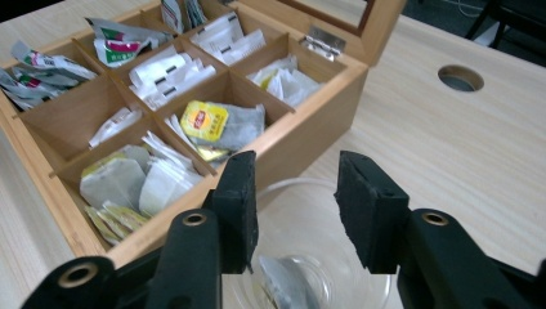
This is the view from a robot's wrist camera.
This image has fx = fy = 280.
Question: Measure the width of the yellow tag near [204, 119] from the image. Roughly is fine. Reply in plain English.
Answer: Somewhere near 3 cm.

